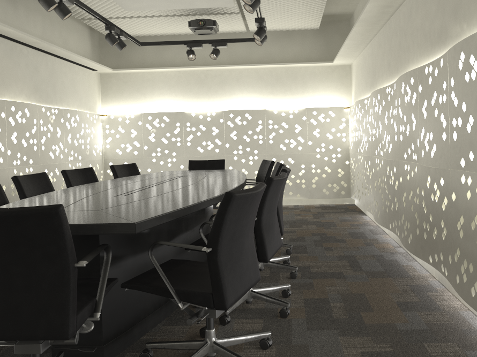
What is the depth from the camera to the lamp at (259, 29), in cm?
439.3
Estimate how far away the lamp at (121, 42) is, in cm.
472.9
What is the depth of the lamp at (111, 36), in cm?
450.5
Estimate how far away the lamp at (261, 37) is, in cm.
461.7
